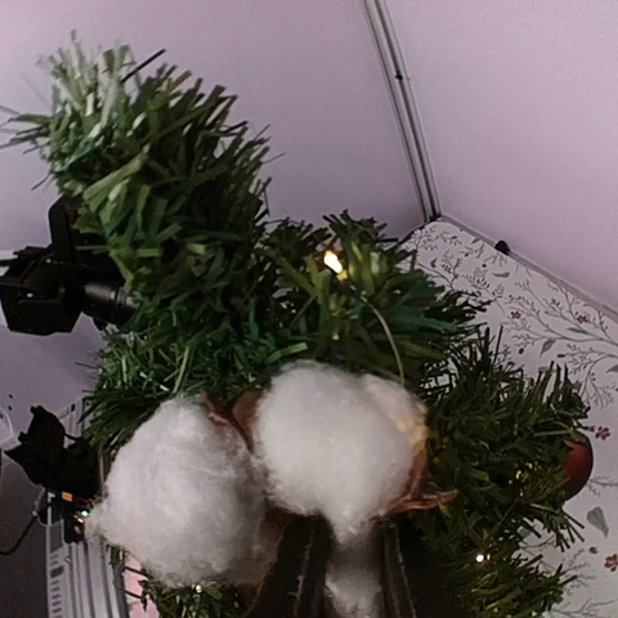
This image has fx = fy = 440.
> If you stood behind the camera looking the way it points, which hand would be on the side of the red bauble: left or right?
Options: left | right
right
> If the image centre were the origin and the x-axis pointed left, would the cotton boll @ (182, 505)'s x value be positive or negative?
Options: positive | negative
positive
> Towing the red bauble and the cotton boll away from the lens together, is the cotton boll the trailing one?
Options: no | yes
yes
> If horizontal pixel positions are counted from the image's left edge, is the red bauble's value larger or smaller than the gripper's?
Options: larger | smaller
larger
